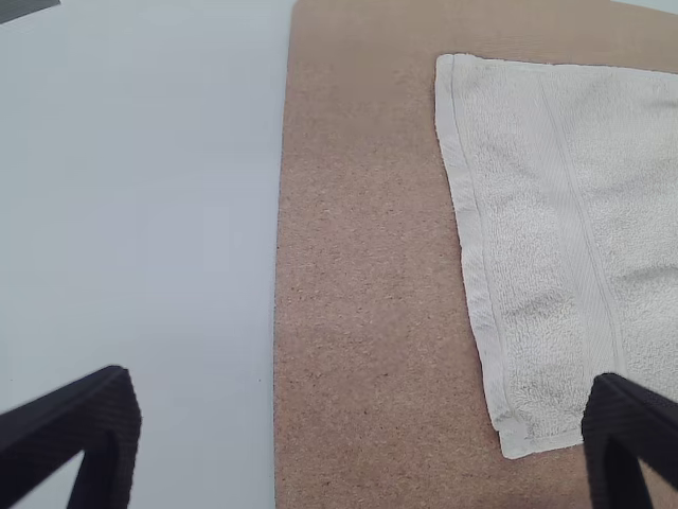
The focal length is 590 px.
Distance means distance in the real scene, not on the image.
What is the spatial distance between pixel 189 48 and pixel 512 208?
0.268 metres

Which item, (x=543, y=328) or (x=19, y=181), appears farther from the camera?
(x=19, y=181)

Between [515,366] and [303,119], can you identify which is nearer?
[515,366]

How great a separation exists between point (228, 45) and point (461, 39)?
0.577 feet

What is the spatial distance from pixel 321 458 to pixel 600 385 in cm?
21.7

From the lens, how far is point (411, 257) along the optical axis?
1.089 feet

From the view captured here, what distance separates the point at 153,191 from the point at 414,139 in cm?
17.1

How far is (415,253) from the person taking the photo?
1.092ft

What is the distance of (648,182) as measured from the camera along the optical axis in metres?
0.354

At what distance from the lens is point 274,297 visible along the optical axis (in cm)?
32.2

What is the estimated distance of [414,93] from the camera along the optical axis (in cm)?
38.1

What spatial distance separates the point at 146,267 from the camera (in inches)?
13.02

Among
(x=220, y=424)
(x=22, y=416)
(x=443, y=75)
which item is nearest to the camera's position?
(x=22, y=416)

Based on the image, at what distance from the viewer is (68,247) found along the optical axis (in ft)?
1.102

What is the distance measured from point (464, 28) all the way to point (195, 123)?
213 millimetres

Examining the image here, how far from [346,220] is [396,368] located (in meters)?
0.092

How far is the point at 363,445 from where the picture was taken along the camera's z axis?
0.289 m

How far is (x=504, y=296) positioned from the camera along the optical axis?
323 millimetres

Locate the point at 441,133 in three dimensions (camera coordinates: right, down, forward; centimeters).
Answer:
(4.9, -8.5, 36.6)

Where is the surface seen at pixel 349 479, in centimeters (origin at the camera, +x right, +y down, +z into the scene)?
(-0.8, 11.0, 28.2)

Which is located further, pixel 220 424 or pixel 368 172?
pixel 368 172

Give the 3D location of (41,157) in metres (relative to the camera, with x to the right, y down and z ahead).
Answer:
(-0.241, -0.080, 0.365)

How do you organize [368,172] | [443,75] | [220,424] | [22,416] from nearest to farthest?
[22,416] → [220,424] → [368,172] → [443,75]
